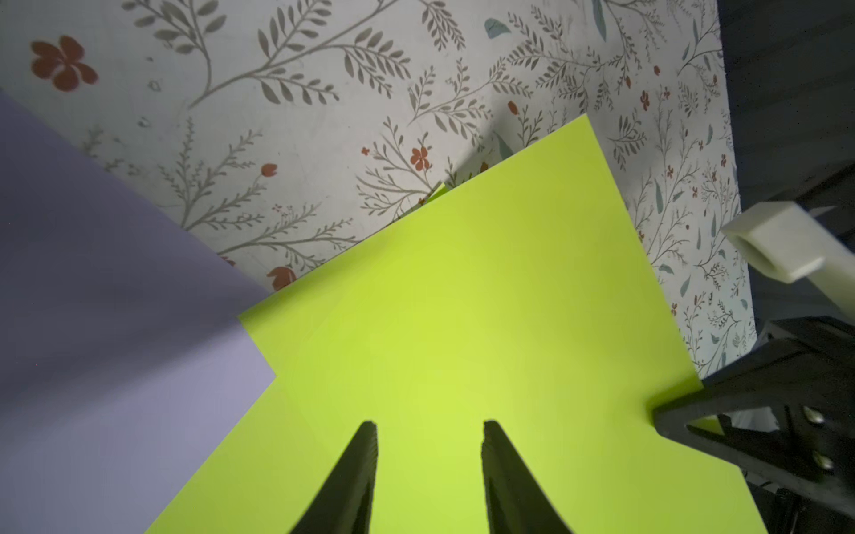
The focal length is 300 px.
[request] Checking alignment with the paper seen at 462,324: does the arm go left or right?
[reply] right
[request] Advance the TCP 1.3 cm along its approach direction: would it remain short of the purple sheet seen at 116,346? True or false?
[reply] true
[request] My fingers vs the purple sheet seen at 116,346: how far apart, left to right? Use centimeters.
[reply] 11.9 cm to the left
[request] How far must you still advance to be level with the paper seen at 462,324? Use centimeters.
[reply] about 6.4 cm
